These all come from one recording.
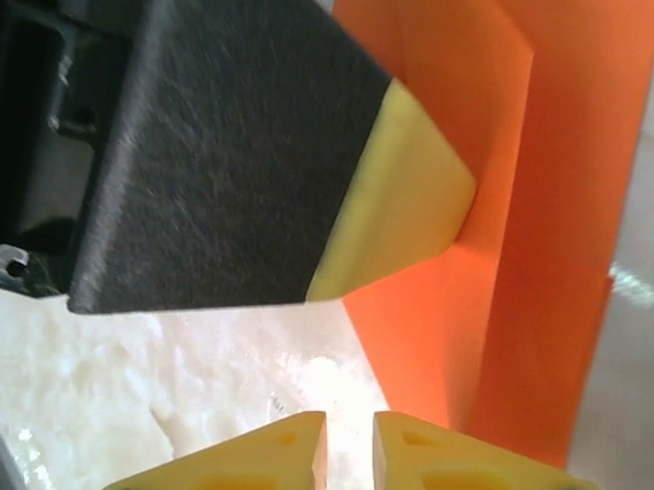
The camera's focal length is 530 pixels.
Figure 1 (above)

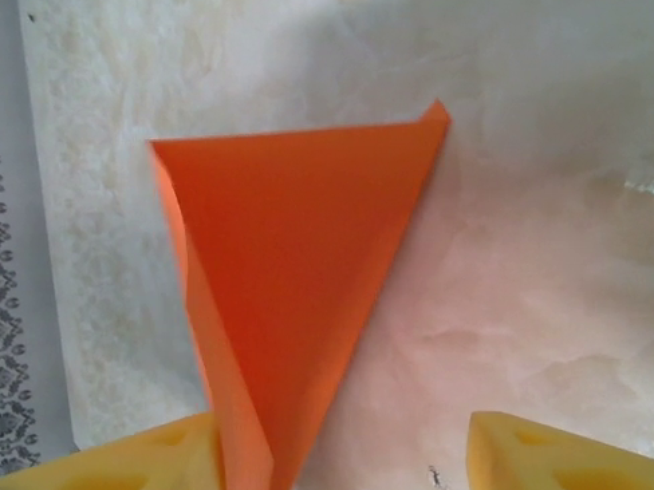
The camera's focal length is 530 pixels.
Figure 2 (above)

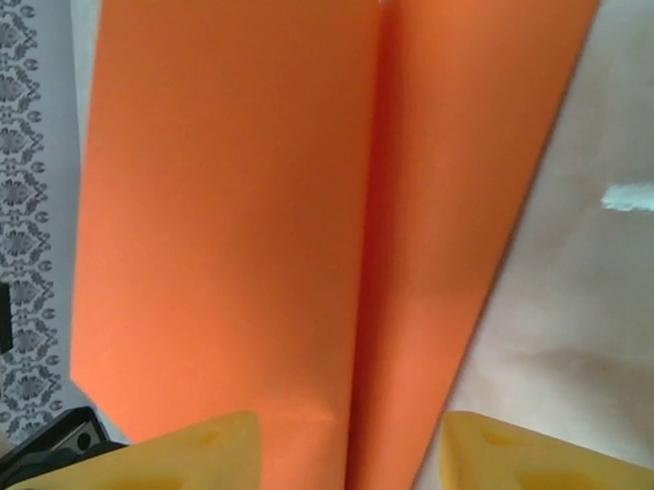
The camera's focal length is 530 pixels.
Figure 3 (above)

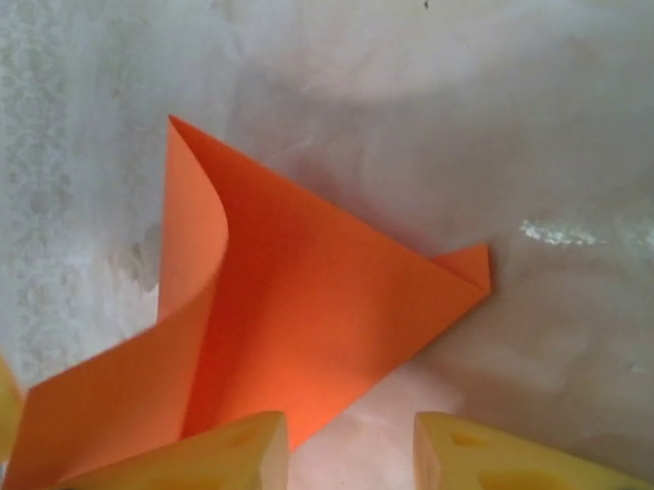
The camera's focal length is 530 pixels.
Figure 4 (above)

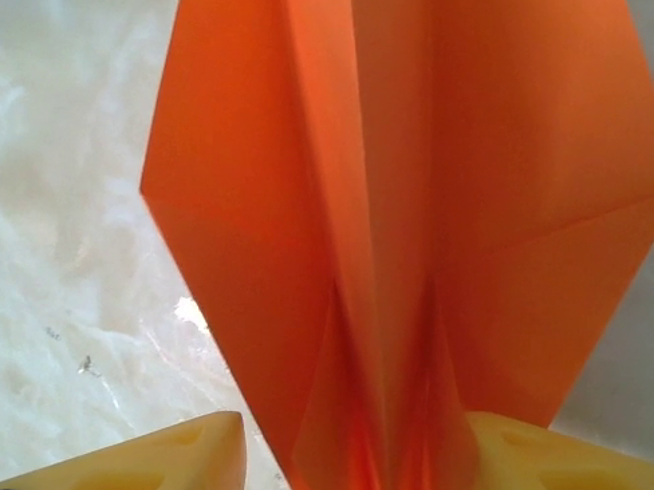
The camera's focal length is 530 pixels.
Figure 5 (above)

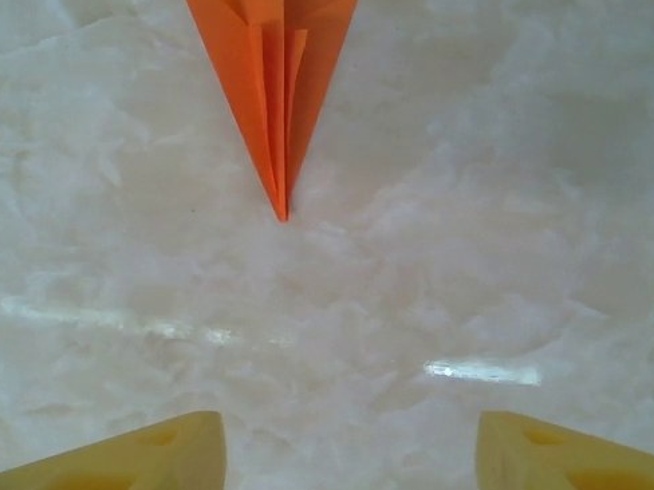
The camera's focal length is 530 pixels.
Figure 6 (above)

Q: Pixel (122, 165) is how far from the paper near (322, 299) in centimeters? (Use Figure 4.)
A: 15.3 centimetres
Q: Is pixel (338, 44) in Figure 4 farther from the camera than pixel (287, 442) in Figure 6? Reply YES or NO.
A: NO
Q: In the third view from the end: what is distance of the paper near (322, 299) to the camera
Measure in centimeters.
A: 10.3 centimetres
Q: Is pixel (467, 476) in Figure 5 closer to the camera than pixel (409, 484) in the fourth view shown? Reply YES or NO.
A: YES
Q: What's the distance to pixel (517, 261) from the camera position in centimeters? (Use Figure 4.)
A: 8.3 centimetres
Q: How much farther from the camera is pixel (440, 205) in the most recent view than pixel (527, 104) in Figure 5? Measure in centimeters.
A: 17.5 centimetres
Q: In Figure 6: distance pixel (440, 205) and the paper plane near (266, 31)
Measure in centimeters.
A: 12.2 centimetres
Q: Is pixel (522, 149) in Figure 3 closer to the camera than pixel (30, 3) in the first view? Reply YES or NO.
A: NO
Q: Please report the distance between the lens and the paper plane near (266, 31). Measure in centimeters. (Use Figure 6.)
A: 26.0 centimetres
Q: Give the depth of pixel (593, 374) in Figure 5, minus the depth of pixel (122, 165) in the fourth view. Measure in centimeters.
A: -11.6 centimetres
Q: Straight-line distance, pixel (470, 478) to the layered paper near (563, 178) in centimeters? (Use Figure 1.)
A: 7.8 centimetres
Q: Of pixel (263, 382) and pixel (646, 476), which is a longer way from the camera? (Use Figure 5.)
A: pixel (263, 382)
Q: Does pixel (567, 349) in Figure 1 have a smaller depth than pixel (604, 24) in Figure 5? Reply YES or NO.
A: NO
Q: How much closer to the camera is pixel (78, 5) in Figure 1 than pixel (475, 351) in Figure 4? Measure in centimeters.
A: 2.3 centimetres
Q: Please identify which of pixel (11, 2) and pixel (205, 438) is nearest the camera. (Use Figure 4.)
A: pixel (205, 438)
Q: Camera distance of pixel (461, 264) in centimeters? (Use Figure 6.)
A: 25.8 centimetres
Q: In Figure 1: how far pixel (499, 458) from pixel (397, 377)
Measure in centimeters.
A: 7.1 centimetres
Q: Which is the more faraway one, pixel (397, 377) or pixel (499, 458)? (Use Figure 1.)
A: pixel (397, 377)
